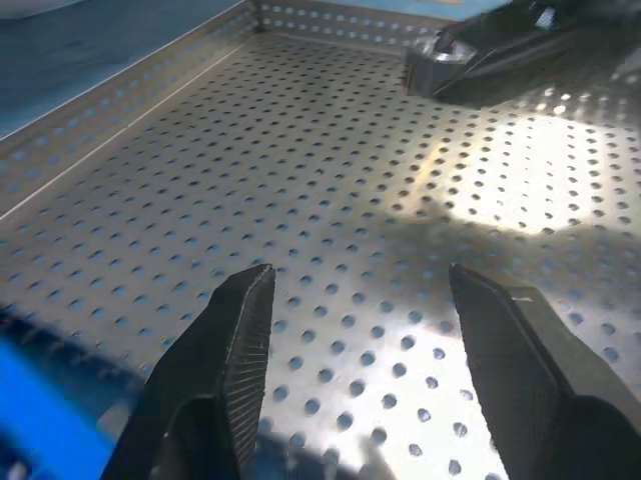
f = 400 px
how far away is the spot at pixel <226, 384> from the camera in this shot
In inches, please. -> 2.4
Check the photo: how much farther is the spot at pixel <516, 188> than the spot at pixel <297, 258>? In inches, please. -> 1.6
Which object, the spot at pixel <382, 226> or the spot at pixel <327, 387>, has more distance to the camera? -> spot at pixel <382, 226>
what is distance of the spot at pixel <212, 351> to the camera
In inches, please. -> 2.6
Depth to the spot at pixel <82, 324>, please. In inches, please. -> 7.6
If I drew a straight line from the spot at pixel <82, 324> to the spot at pixel <516, 188>, how long would it be? In inches, please. -> 10.7
I'm wondering how far the spot at pixel <382, 226> is from the spot at pixel <226, 384>. In inches, please. -> 7.4
